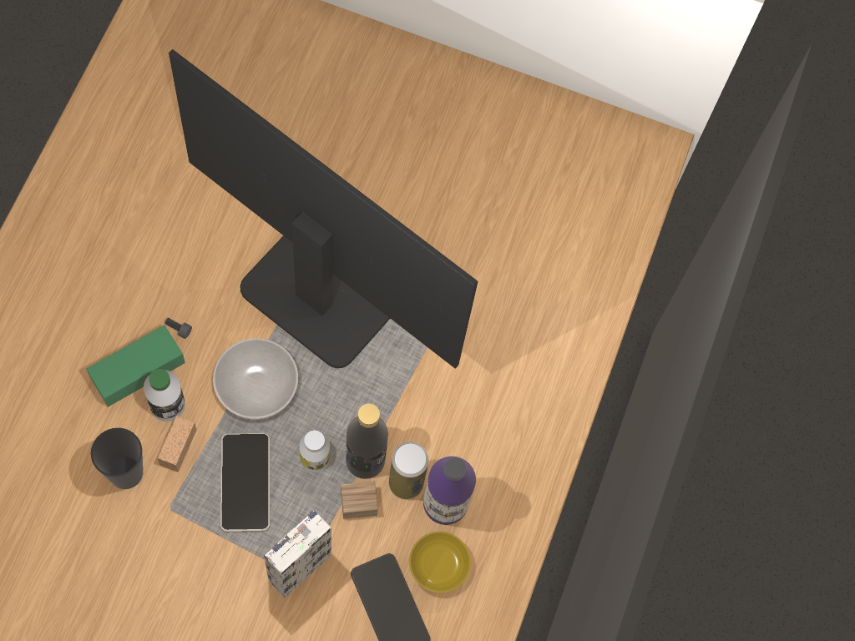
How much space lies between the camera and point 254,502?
2317mm

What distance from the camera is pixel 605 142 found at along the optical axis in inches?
101.68

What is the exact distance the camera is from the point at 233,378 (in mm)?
2385

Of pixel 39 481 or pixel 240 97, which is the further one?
pixel 240 97

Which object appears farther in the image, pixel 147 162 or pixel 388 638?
pixel 147 162

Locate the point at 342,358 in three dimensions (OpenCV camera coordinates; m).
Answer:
(-0.132, 0.059, 2.406)

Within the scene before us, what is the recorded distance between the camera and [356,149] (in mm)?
2550

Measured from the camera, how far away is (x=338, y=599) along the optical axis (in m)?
2.282

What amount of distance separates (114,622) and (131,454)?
0.248 metres

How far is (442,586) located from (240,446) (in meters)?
0.371

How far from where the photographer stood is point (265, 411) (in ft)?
7.764

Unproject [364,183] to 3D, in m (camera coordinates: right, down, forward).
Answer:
(-0.103, -0.225, 2.529)

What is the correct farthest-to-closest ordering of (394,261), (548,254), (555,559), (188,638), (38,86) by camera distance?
(38,86)
(555,559)
(548,254)
(188,638)
(394,261)

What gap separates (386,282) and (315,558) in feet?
1.347

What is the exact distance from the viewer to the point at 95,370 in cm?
234.2

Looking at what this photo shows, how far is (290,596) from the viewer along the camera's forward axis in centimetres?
227.9

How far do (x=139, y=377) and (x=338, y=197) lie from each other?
1.609 feet
